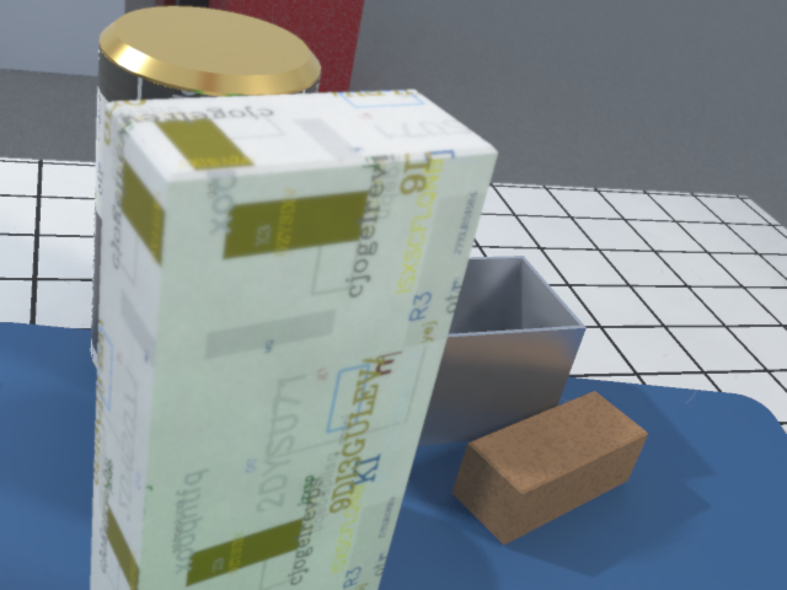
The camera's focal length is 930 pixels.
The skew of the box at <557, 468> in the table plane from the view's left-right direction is 38°.
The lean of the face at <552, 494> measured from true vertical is 0°.
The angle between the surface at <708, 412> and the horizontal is 0°.
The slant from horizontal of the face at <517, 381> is 90°.
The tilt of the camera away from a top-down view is 58°.
